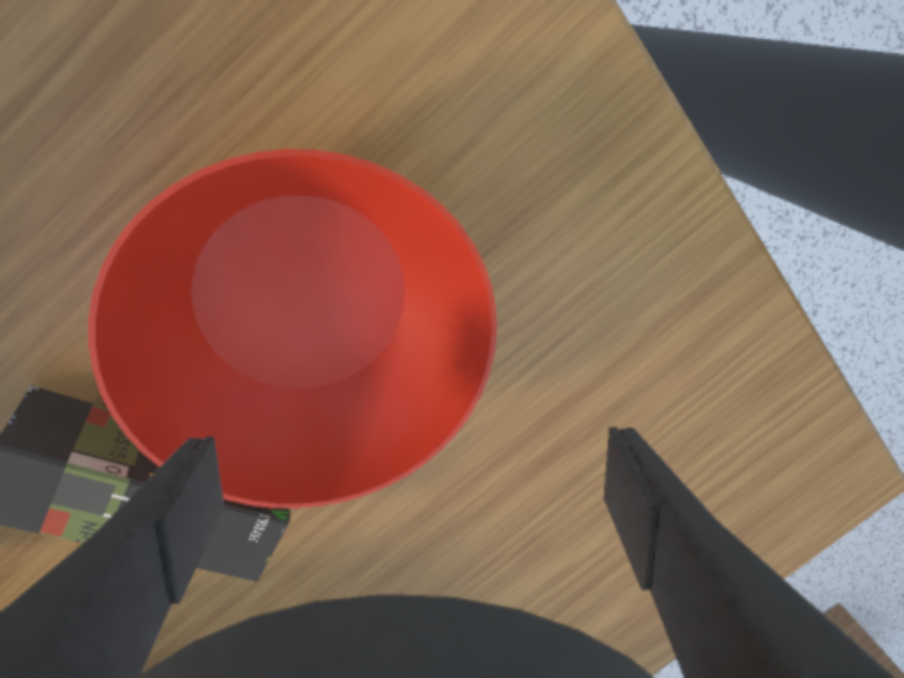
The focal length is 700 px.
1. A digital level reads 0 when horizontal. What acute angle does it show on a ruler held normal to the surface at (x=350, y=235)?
About 90°.
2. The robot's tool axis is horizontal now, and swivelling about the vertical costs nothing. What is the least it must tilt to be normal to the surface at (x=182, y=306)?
About 39°.
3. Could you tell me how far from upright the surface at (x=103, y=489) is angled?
About 90°.
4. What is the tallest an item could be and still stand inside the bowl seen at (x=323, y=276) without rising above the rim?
About 28 mm.
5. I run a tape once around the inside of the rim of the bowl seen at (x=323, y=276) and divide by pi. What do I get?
About 79 mm.
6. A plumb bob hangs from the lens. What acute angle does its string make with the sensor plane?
About 61°.
